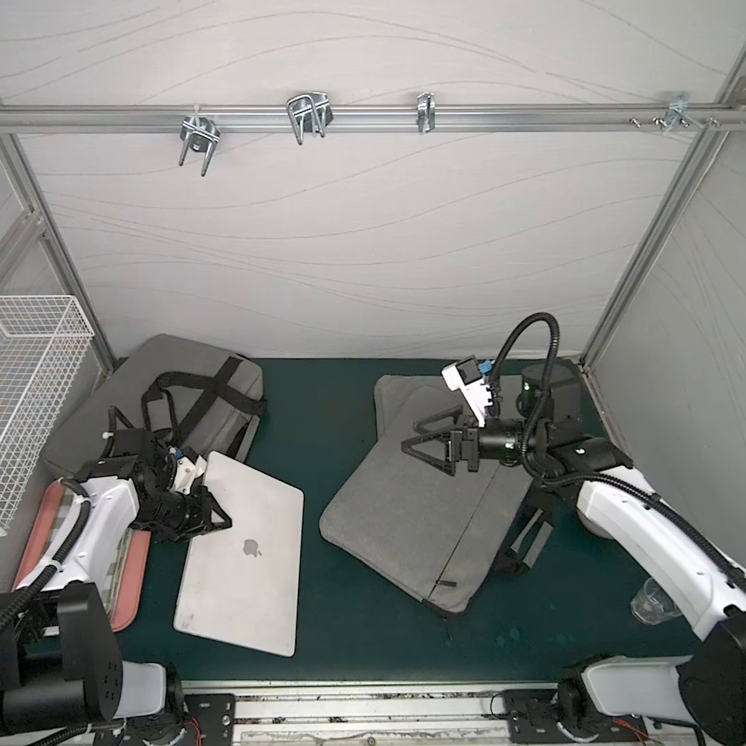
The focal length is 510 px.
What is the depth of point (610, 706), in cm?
62.1
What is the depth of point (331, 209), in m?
0.965
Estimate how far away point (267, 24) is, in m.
0.739
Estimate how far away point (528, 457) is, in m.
0.625
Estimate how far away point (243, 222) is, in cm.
97.1
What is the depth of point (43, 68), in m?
0.791
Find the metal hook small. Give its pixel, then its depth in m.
(426, 115), 0.798 m
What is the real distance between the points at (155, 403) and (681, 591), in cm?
93.9
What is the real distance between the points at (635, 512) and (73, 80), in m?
0.992
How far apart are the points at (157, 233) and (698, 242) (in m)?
1.020
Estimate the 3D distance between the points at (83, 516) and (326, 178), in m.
0.700
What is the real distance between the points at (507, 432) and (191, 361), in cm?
76.0
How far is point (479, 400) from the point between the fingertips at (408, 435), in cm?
11.5
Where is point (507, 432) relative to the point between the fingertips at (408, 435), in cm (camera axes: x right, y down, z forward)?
12.0, -0.9, -6.8
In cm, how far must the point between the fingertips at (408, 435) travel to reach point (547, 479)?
20.3
